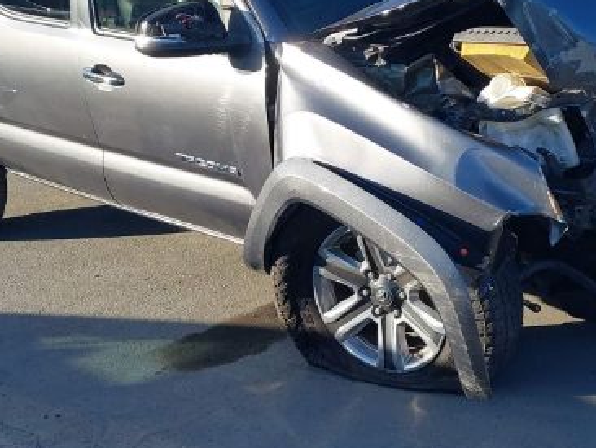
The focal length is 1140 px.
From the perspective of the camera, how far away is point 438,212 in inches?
156

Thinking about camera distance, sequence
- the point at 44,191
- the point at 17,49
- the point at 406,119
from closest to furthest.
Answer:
the point at 406,119, the point at 17,49, the point at 44,191

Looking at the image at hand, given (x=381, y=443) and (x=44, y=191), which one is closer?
(x=381, y=443)

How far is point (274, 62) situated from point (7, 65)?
1.95 meters

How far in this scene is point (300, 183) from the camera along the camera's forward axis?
166 inches

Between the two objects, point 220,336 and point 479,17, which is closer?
point 479,17

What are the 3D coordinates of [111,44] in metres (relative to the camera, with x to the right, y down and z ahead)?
(-0.83, -0.80, 5.16)

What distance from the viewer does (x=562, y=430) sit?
401cm

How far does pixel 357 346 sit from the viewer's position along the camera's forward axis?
14.9 feet

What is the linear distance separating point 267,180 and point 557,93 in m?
1.18

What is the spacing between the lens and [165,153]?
5.08m

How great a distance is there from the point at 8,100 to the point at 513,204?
3.12 meters

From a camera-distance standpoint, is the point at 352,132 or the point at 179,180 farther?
the point at 179,180

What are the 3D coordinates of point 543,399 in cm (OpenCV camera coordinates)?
(91, 66, 423)

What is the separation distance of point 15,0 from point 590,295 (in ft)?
10.5

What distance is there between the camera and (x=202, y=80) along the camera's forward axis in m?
4.74

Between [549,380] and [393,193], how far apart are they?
1.00 m

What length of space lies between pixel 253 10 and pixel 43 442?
1860 mm

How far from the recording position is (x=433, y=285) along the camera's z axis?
3.93 metres

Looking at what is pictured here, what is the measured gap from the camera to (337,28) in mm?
4334

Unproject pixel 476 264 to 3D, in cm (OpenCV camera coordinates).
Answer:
(61, 14, 389)

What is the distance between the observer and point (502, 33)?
412cm

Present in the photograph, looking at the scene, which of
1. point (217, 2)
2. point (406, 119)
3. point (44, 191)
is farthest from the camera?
point (44, 191)
